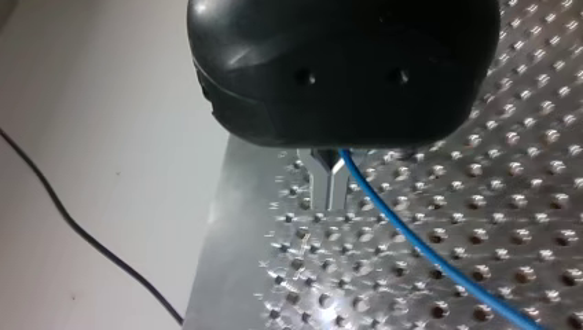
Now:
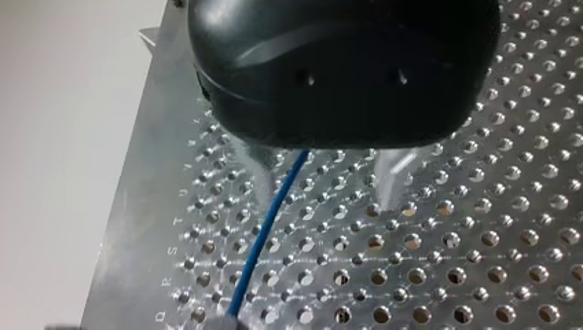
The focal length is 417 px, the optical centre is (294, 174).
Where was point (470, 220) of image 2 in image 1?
[553, 15]
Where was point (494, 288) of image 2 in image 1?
[570, 59]
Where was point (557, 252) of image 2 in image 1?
out of view
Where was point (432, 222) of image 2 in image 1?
[518, 21]
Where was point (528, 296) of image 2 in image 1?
out of view
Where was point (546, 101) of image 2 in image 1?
out of view
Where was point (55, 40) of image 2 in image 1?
out of view
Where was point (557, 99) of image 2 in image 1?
out of view
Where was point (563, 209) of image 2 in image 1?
out of view
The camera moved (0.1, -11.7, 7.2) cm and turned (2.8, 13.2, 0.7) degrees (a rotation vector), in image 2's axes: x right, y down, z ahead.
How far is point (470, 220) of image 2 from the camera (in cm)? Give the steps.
In image 1: (553, 15)
Lens distortion: small
With the camera's turn undone = (553, 15) rotated by (-2.8, -13.2, -0.7) degrees = (430, 51)
Parallax in y = 51 - 220 = -169 px
Pixels from centre = 51 - 174 = -123 px
Depth = (focal length · move down - pixels from centre · move ahead) / parallax = (417 · (-11.7) - (-123) · 7.2) / (-169) = (-4878.9 - (-885.6)) / (-169) = -3993.3 / (-169) = 23.6 cm
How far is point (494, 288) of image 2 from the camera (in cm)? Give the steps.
In image 1: (570, 59)
Lens distortion: small
With the camera's turn undone = (570, 59) rotated by (-2.8, -13.2, -0.7) degrees = (445, 90)
Parallax in y = 90 - 288 = -198 px
Pixels from centre = 90 - 174 = -84 px
Depth = (focal length · move down - pixels from centre · move ahead) / parallax = (417 · (-11.7) - (-84) · 7.2) / (-198) = (-4878.9 - (-604.8)) / (-198) = -4274.1 / (-198) = 21.6 cm
